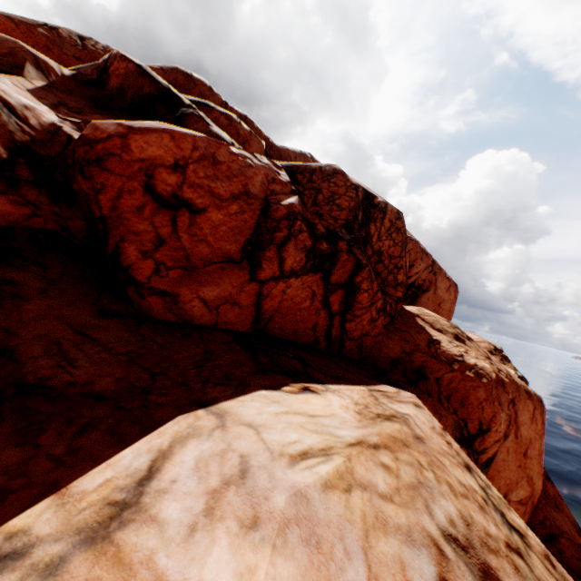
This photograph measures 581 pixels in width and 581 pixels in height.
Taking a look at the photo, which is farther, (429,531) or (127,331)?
(127,331)

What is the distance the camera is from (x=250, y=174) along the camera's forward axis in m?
9.91

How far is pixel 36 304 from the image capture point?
6594 millimetres

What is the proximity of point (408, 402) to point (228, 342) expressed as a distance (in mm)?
4667

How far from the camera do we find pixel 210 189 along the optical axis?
29.4 feet

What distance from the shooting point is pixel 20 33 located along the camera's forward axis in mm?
18438

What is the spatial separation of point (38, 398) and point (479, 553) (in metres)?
6.47

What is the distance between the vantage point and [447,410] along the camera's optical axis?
12945 mm

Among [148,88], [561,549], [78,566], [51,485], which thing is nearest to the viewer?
[78,566]

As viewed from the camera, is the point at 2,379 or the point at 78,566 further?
the point at 2,379

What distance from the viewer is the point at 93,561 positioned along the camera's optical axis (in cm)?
245

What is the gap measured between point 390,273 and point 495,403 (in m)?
7.68

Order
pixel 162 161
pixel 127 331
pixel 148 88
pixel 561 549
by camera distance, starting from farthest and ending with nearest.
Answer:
pixel 561 549, pixel 148 88, pixel 162 161, pixel 127 331

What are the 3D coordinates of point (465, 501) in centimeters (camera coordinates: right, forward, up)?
(243, 404, -294)

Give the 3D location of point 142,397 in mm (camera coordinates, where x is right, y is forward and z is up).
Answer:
(-2523, 4938, -1813)

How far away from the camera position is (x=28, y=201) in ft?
26.6

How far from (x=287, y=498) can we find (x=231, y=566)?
76 centimetres

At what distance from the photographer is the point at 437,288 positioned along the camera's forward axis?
31.2 meters

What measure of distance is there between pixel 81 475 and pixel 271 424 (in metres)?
2.38

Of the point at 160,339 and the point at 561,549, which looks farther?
the point at 561,549

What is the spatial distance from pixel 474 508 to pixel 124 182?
1007 cm

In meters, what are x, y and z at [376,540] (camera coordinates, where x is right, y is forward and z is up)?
(0.89, 3.03, -2.61)

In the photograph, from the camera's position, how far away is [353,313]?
11961mm
